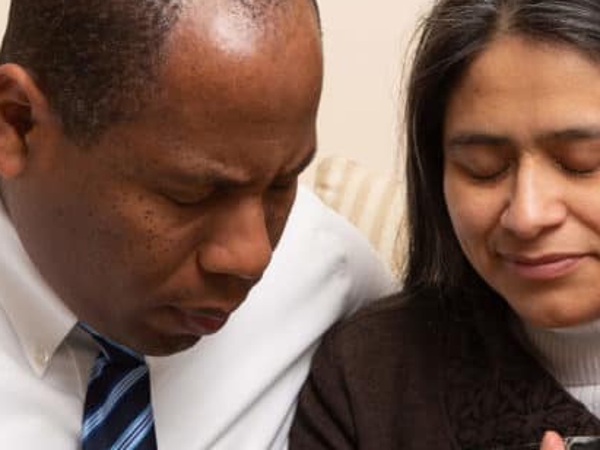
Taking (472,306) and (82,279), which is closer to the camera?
(82,279)

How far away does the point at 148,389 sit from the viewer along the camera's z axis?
4.96 ft

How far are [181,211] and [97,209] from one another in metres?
0.07

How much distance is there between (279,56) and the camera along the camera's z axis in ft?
4.27

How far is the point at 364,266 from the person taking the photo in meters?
1.79

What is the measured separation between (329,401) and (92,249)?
366 mm

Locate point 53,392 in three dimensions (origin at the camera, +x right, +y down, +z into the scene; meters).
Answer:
(-0.21, 0.14, 1.46)

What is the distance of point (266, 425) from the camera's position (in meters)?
1.62

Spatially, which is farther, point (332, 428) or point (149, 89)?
point (332, 428)

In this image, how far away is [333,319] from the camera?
1.72 meters

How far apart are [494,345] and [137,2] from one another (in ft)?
1.71

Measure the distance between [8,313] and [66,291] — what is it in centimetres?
6

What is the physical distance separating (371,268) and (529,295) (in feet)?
1.05

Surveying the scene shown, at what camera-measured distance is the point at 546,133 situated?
1461 mm

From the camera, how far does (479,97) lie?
1.51 m

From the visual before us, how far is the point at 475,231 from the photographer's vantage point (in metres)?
1.52

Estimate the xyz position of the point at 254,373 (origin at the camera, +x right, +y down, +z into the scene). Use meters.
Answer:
(-0.04, 0.14, 1.61)

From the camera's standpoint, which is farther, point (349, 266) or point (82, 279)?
point (349, 266)

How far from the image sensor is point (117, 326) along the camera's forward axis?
1.42 m

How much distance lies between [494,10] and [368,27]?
29.8 inches

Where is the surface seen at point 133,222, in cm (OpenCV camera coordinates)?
(-13, 0, 133)
